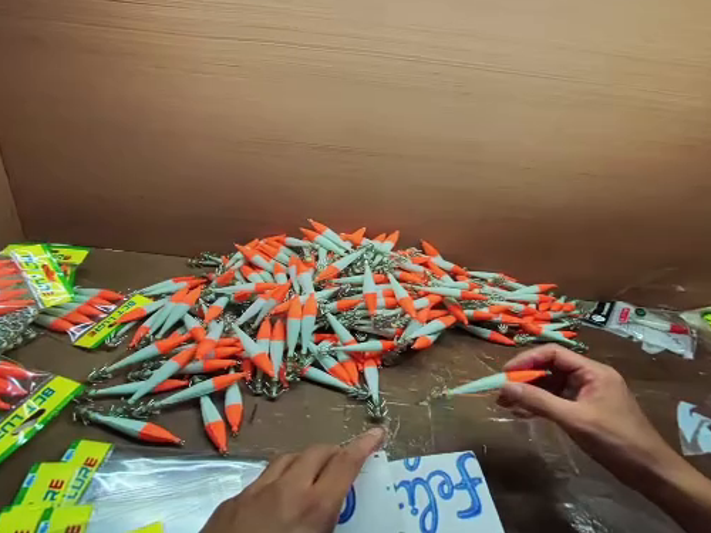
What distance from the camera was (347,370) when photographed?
1.687 feet

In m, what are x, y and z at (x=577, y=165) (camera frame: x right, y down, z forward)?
(0.286, -0.174, 0.546)

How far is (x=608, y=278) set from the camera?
0.673 m

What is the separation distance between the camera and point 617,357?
2.002ft

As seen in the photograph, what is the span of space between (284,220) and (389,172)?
0.626 feet

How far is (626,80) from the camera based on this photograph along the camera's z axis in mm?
459

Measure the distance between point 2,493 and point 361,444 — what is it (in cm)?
26.8

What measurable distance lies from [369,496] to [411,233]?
0.415 meters

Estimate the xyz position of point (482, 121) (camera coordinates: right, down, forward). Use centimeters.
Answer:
(15.6, -23.9, 51.4)

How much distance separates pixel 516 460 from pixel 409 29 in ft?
1.957

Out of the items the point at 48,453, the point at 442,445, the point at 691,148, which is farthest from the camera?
the point at 691,148

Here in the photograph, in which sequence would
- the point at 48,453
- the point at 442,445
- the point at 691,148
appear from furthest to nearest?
the point at 691,148 → the point at 442,445 → the point at 48,453

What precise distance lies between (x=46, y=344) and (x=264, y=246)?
0.272 meters

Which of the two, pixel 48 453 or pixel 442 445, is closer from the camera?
pixel 48 453

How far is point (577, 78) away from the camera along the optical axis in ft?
1.512

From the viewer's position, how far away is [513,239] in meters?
0.646

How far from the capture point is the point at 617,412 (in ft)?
1.140

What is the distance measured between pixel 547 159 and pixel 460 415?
40.8 centimetres

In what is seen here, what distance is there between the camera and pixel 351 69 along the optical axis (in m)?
0.483

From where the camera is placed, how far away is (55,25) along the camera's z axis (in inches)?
19.34

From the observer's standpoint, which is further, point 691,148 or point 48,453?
point 691,148

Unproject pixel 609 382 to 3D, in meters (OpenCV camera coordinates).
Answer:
(0.196, 0.115, 0.365)
